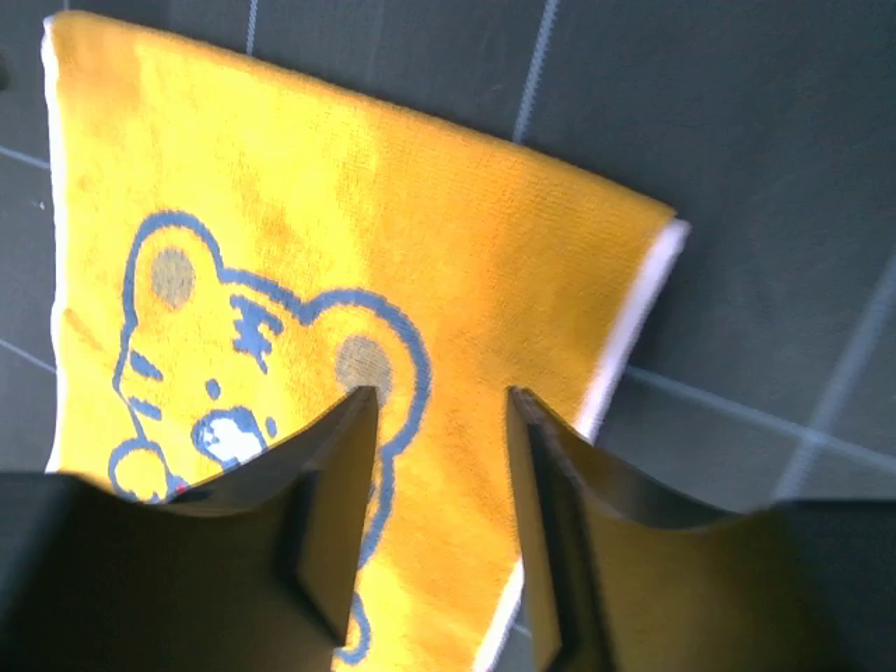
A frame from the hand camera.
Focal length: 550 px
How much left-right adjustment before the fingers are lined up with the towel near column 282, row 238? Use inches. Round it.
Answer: From here, 2 in to the left.
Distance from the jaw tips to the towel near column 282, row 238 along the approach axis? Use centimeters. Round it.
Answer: Roughly 7 cm ahead of the tips.
